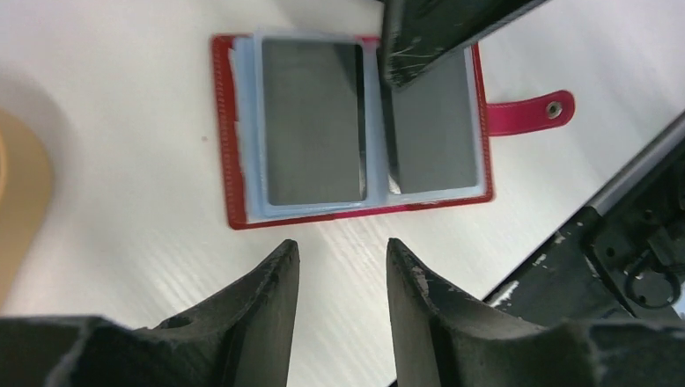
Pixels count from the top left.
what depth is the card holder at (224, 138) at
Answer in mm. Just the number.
201
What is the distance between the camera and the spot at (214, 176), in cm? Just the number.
20.3
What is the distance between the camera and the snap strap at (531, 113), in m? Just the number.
0.243
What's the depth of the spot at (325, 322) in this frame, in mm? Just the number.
210
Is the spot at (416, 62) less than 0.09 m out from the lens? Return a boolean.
false
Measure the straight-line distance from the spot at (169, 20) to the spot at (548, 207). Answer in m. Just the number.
0.253
